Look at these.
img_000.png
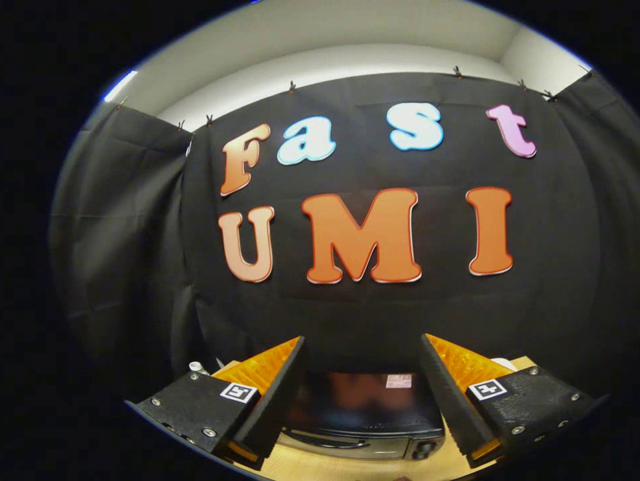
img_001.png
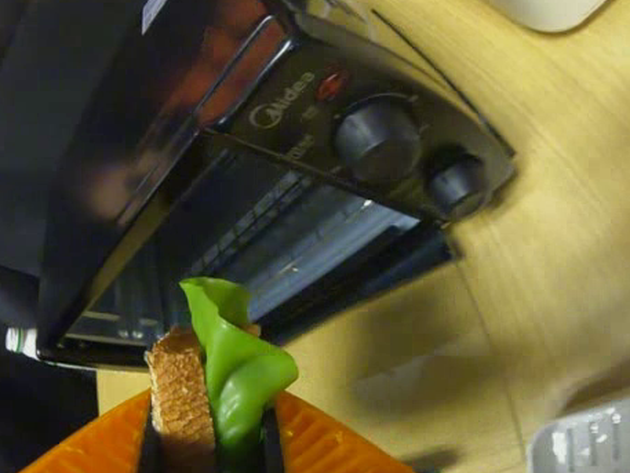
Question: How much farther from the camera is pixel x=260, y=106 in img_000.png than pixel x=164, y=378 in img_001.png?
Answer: 68.2 centimeters.

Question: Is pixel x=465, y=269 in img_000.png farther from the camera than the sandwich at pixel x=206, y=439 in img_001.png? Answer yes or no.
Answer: Yes.

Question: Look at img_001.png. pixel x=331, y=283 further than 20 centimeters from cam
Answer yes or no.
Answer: Yes.

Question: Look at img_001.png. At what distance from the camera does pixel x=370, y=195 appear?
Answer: 21.4 centimeters.

